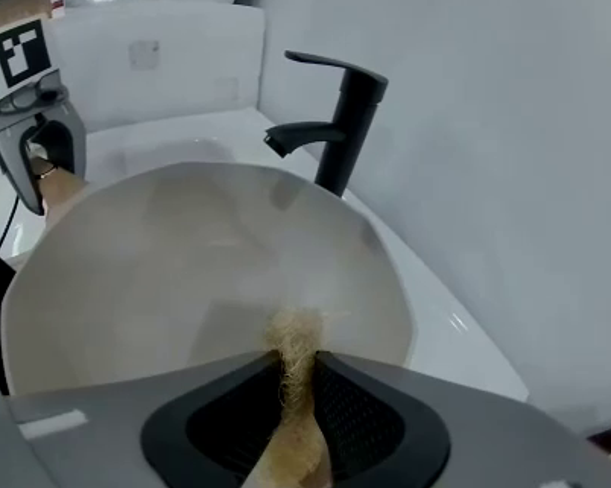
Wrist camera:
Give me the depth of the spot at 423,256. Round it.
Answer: about 30 cm
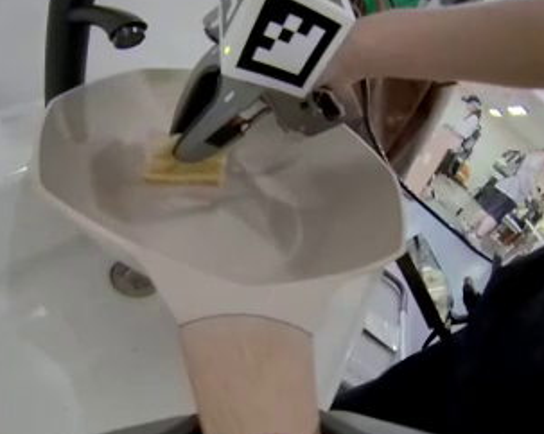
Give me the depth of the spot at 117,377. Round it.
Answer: about 20 cm
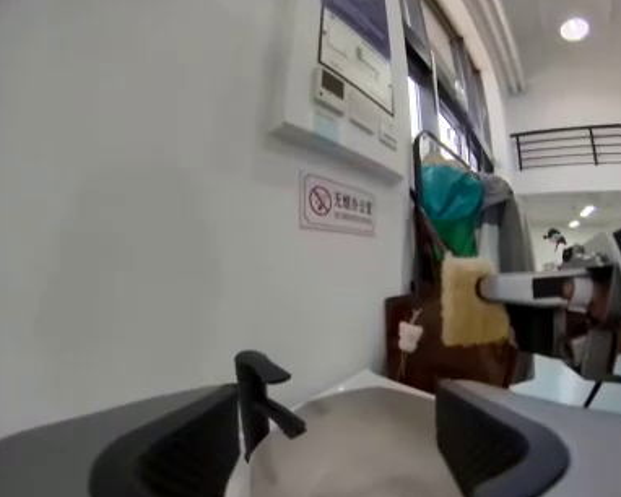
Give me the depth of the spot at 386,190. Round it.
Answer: about 69 cm
